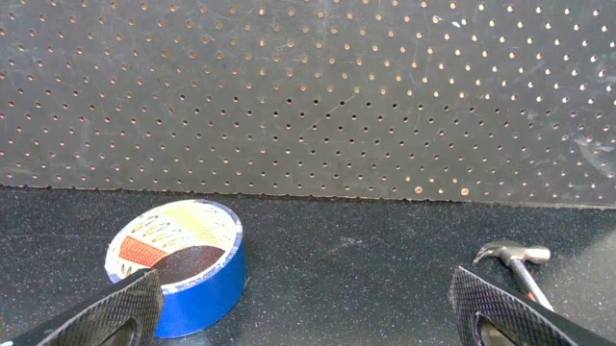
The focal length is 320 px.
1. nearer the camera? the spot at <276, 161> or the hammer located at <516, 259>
hammer located at <516, 259>
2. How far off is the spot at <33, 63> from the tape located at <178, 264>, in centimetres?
23
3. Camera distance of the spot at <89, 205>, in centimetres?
32
